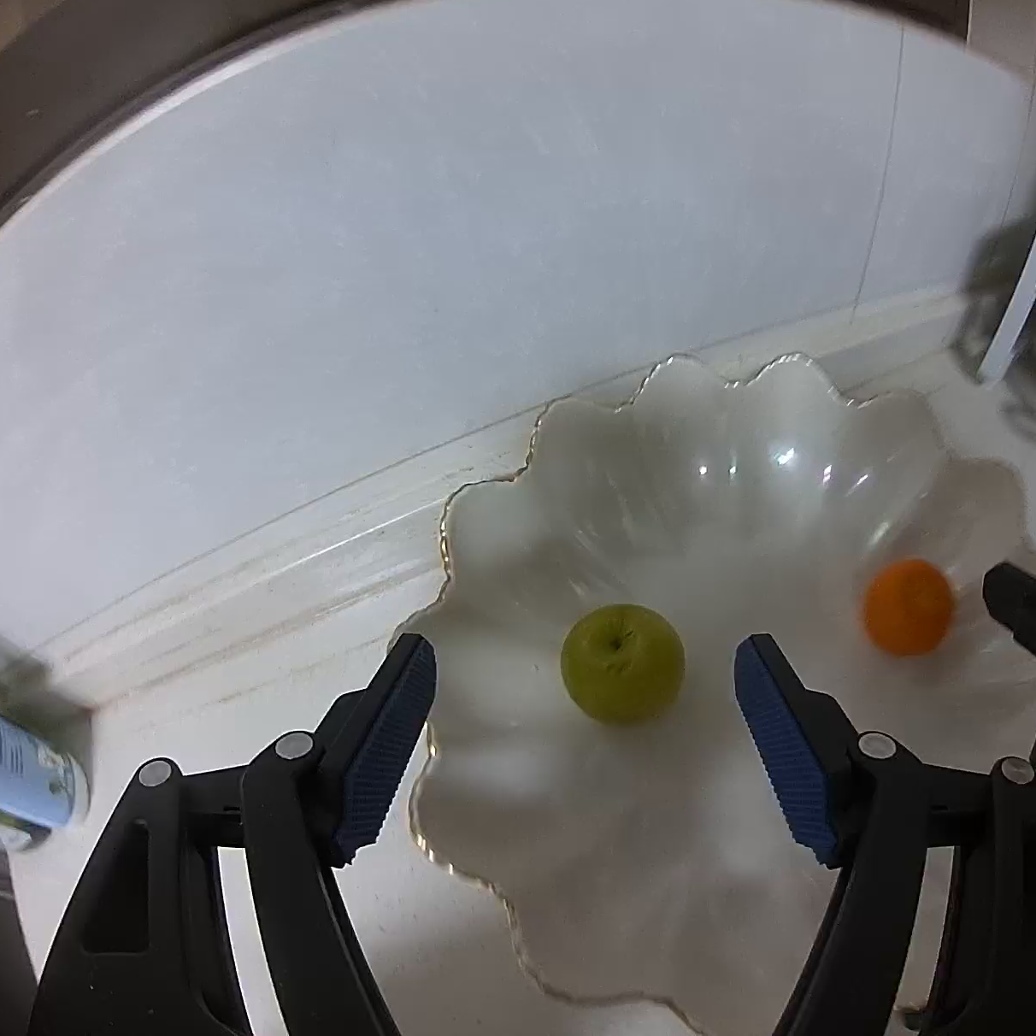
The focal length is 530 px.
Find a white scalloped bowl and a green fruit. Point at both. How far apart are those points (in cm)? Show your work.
White scalloped bowl: pixel (640, 856), depth ~ 17.1 cm
Green fruit: pixel (621, 656), depth ~ 18.4 cm
Difference in the image plane ~ 8.3 cm
Depth difference = 18.4 - 17.1 = 1.3 cm
Total distance = sqrt(difference in the image plane**2 + depth difference**2) = sqrt(8.3**2 + 1.3**2) = 8.4 cm
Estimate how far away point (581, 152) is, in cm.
15.8
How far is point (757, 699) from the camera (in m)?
0.097
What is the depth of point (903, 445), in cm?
22.5
